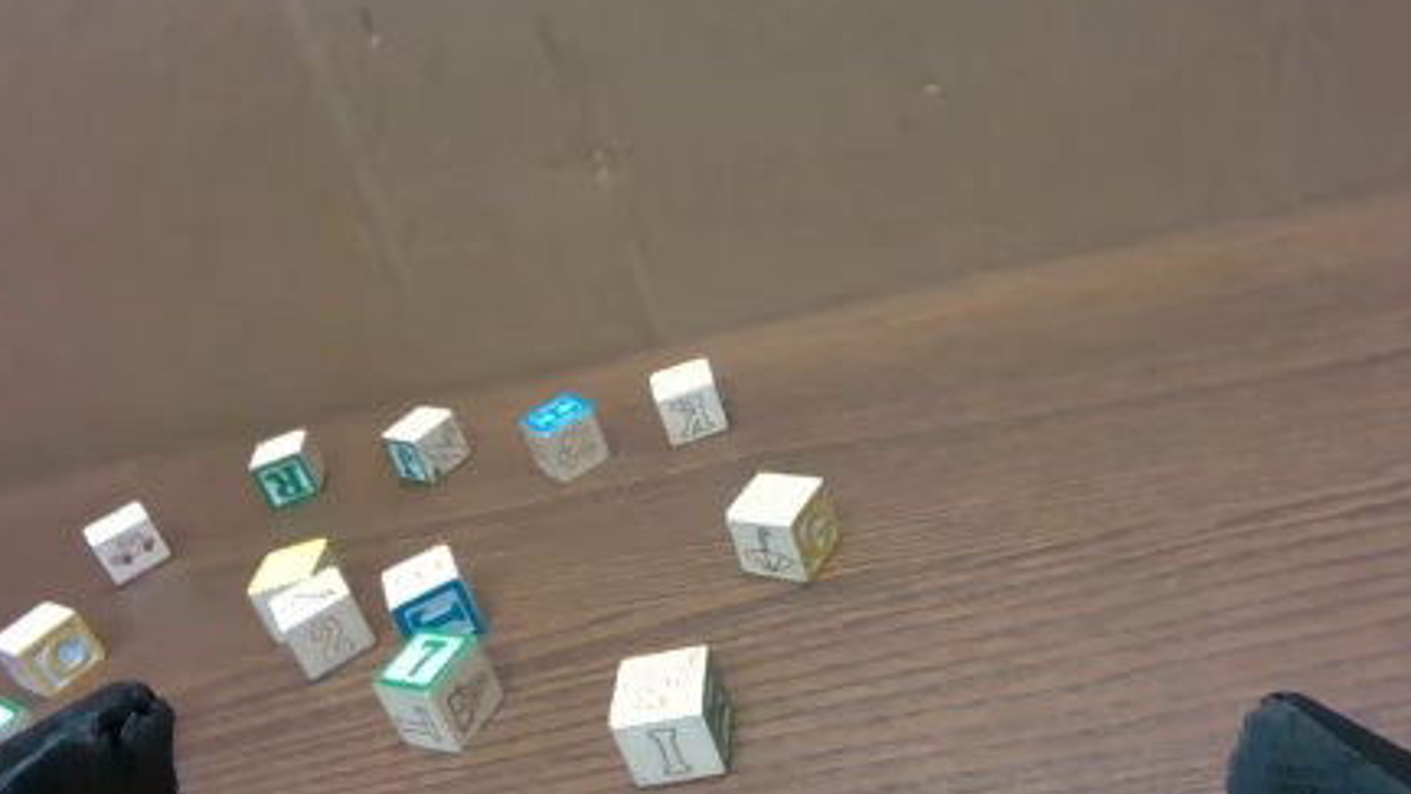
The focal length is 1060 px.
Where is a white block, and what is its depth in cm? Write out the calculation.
Location: (667, 713)
Endpoints: (659, 656), (681, 778)
Size in pixels = sqrt((681 - 659)**2 + (778 - 656)**2) = 124 px
Actual size ~ 3.8 cm
Distance = focal length * actual size / size in pixels = 1060 * 3.8 / 124 = 32.5 cm
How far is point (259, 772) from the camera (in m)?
0.405
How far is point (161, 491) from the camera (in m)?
0.683
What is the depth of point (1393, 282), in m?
0.484
